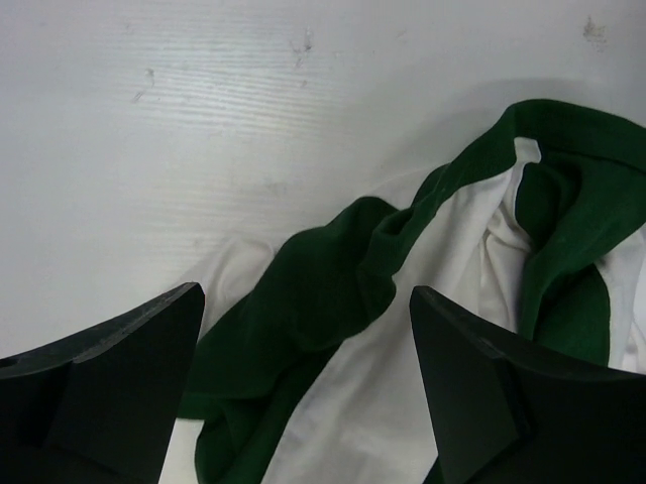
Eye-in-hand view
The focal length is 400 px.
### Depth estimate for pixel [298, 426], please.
about 21.2 cm

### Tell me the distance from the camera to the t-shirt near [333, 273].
about 21.9 cm

